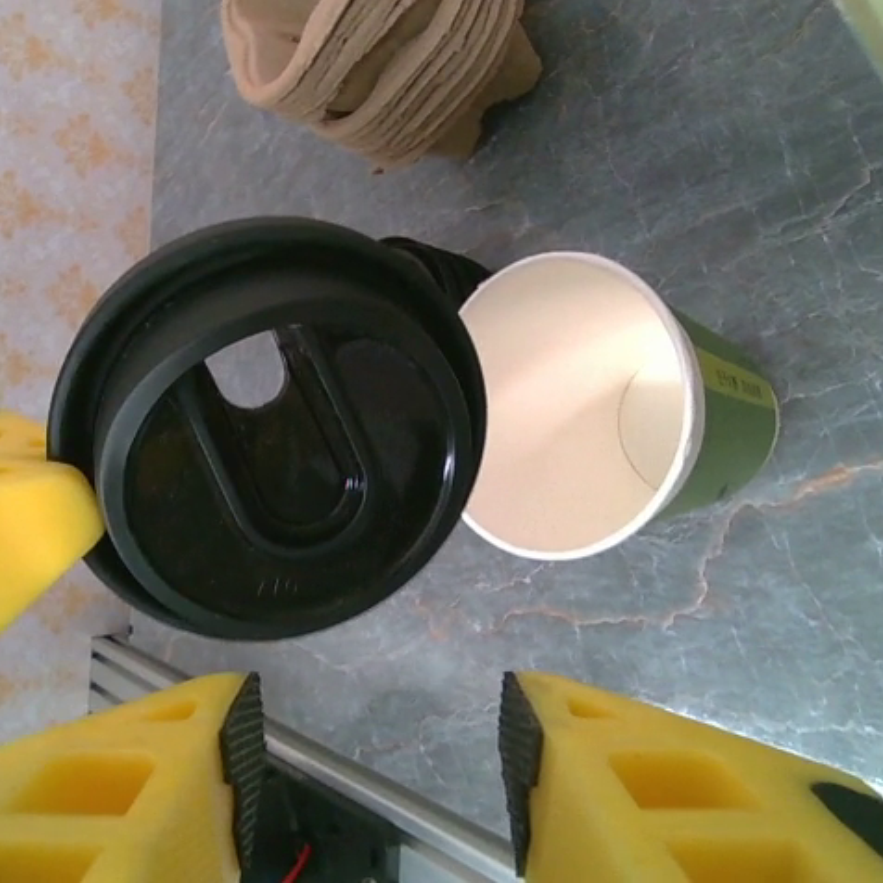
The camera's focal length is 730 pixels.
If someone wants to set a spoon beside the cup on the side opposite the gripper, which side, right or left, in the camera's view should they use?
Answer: Right
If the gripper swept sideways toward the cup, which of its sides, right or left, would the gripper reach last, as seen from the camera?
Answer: Right
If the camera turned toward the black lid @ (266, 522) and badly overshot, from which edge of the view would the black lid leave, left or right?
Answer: Right
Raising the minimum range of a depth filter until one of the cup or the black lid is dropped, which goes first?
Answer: The black lid
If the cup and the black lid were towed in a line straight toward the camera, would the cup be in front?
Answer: No
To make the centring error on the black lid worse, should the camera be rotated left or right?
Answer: Right
